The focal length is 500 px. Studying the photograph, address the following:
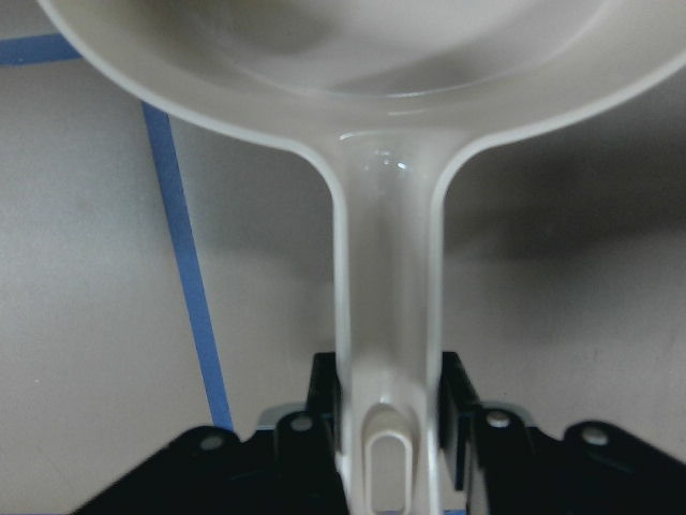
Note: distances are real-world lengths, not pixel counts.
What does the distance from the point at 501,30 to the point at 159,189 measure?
5.82 inches

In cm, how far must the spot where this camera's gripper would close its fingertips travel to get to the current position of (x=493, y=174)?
9.4

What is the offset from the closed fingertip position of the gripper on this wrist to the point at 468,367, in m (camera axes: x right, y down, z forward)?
(0.042, 0.013, 0.072)

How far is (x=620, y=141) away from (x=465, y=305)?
8.9 cm

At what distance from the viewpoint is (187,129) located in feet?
0.661

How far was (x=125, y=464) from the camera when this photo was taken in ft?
0.860

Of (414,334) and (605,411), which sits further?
(605,411)

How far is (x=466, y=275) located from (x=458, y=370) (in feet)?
0.263

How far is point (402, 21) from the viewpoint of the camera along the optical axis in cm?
18.0

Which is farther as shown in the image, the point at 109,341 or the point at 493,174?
the point at 109,341

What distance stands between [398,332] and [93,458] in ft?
0.657

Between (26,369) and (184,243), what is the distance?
4.34 inches

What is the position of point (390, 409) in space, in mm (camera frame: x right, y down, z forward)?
(12, 48, 157)

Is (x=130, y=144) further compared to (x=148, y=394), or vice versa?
(x=148, y=394)

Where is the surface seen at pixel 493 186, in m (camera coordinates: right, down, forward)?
(0.057, -0.028, 0.202)

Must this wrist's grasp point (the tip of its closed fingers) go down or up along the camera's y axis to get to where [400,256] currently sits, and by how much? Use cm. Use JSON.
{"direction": "up", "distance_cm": 3.8}

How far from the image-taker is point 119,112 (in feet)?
0.658

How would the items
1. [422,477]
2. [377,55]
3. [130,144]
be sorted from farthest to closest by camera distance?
[130,144], [377,55], [422,477]

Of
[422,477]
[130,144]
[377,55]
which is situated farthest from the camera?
[130,144]

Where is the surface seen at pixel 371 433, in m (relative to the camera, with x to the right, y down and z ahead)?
(0.006, 0.054, 0.152)

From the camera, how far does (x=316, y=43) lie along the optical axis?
183mm

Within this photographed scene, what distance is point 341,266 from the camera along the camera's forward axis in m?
0.149

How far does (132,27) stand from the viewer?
16.2 cm

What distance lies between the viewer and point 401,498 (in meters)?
0.159

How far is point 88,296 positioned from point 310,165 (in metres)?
0.121

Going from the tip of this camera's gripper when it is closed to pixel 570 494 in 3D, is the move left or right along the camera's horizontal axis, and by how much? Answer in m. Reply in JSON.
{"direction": "right", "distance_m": 0.028}

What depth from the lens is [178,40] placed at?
0.176 meters
